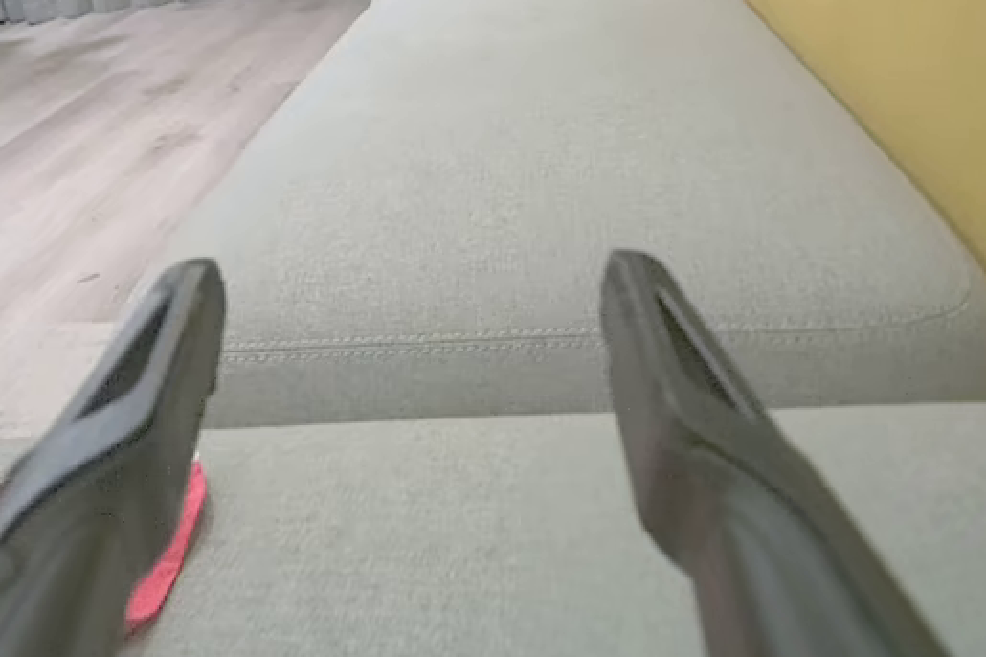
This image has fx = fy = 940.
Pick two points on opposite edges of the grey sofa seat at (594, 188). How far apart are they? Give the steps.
True size ≈ 51.1 cm
Edge pixels: (203, 202), (904, 177)
Size in the image = √((904 − 203)² + (202 − 177)²) = 701 px
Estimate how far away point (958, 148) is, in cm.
62.7
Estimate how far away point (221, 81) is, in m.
2.526
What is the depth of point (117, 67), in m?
2.826
